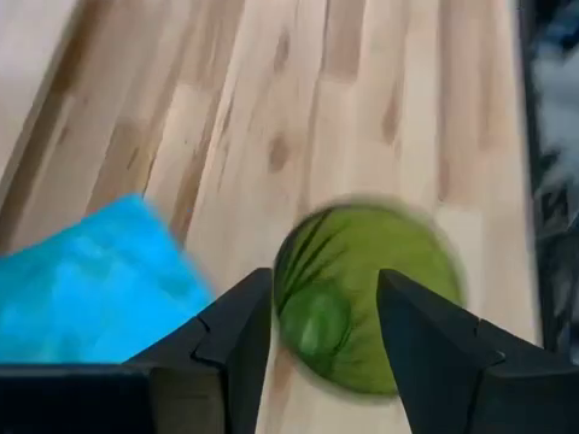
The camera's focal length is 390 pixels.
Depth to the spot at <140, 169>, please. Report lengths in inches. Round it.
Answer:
14 inches.
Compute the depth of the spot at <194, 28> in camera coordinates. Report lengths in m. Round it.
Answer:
0.41 metres.
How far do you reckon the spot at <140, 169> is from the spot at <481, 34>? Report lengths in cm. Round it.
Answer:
41 centimetres.
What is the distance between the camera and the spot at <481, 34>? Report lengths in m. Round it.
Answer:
0.45 metres.
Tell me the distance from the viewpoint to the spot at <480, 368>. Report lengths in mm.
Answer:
59 millimetres.
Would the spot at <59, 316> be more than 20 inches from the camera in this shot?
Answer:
Nope.
